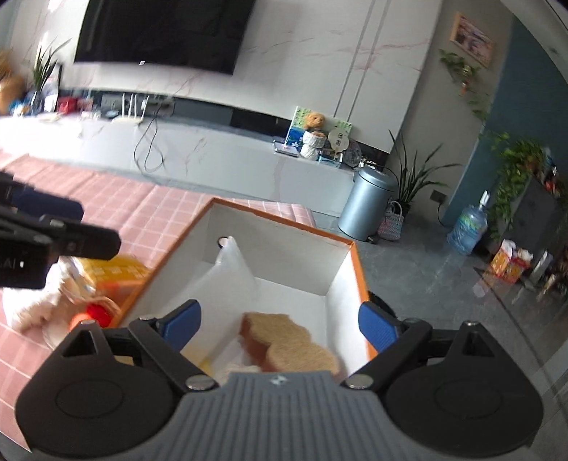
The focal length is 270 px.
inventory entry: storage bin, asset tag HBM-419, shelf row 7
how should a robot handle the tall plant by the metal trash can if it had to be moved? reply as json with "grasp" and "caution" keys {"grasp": "hold it low down by its base or pot", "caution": "keep it upright and don't pull on the leaves"}
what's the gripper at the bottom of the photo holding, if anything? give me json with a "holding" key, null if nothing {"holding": null}
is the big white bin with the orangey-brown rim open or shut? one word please open
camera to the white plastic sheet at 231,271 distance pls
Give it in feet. 0.9ft
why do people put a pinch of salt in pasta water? it seasons the pasta from the inside while it cooks.
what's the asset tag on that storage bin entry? the asset tag is HBM-419.
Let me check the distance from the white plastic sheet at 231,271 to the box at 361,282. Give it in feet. 0.5ft
